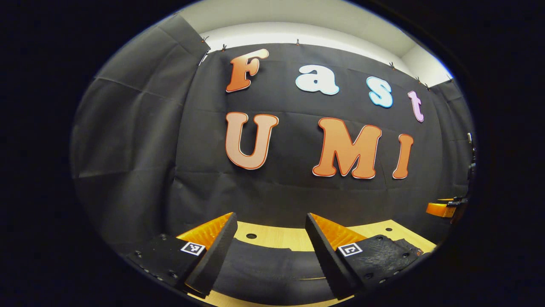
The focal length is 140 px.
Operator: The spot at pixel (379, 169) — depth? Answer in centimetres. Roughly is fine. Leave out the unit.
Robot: 61
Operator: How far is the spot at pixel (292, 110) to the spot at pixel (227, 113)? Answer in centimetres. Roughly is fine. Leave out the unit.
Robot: 36
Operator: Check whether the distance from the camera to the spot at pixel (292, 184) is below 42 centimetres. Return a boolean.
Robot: False
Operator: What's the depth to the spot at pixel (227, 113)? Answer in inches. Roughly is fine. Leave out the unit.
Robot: 28
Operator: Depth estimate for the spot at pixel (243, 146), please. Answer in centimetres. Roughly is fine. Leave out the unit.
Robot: 71
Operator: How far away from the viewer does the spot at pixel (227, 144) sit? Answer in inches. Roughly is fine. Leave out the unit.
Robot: 28
